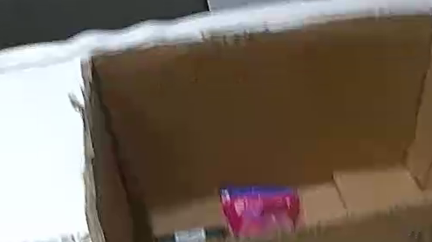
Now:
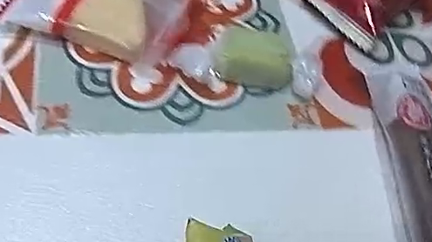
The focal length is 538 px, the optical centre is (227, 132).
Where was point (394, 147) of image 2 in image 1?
out of view
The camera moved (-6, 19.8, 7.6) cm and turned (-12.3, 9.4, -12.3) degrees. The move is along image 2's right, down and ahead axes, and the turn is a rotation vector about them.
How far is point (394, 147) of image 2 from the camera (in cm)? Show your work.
Same point in image 1: out of view, so can't triangulate
Depth by eye ≈ 16.6 cm
